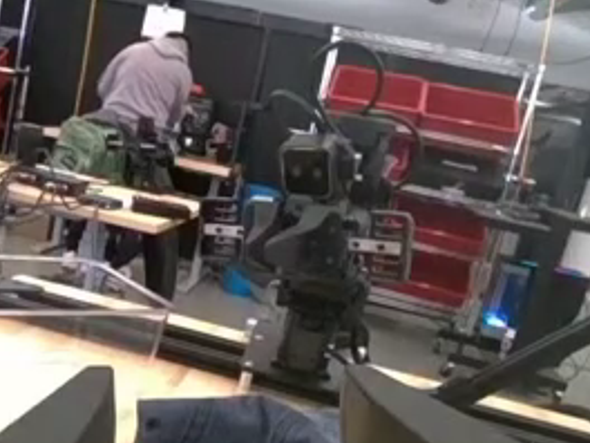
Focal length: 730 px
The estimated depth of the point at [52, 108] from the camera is 4.99m.
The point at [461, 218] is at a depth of 4.36m.
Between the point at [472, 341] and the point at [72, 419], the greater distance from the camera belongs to the point at [472, 341].
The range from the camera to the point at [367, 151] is 0.68m.
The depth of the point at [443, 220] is 4.38m.
